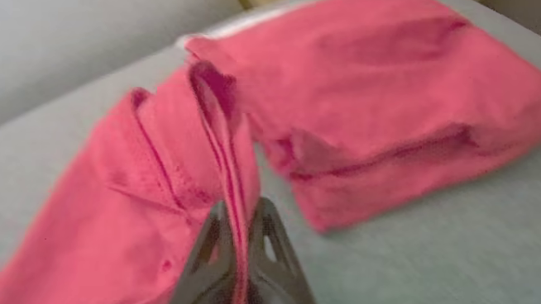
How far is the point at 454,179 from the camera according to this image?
19.6cm

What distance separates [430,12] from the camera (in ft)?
0.800

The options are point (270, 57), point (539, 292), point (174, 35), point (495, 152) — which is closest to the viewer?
point (539, 292)

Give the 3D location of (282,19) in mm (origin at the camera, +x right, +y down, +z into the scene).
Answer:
(7, -83, 263)

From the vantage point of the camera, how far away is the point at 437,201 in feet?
0.645

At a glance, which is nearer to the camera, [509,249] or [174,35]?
[509,249]

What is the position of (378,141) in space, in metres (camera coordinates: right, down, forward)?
(0.050, -0.005, 0.197)

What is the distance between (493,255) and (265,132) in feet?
0.368

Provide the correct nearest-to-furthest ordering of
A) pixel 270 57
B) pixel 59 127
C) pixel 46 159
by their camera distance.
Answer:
1. pixel 270 57
2. pixel 46 159
3. pixel 59 127

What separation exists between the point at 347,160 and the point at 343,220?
2.8 centimetres

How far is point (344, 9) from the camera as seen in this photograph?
0.835 ft

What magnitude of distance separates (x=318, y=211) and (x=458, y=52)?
123 millimetres

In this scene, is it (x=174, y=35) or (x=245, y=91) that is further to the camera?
(x=174, y=35)

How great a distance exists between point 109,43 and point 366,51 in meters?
0.369

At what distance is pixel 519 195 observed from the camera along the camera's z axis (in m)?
0.192

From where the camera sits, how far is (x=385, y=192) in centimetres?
19.5

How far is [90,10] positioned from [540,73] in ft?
1.648

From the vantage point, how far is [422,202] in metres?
0.197

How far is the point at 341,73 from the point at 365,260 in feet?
0.313

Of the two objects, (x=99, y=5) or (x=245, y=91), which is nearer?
(x=245, y=91)

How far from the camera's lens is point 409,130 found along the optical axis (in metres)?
0.199

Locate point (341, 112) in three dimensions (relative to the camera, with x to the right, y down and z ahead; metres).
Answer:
(0.034, -0.019, 0.206)

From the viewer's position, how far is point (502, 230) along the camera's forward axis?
7.16 inches
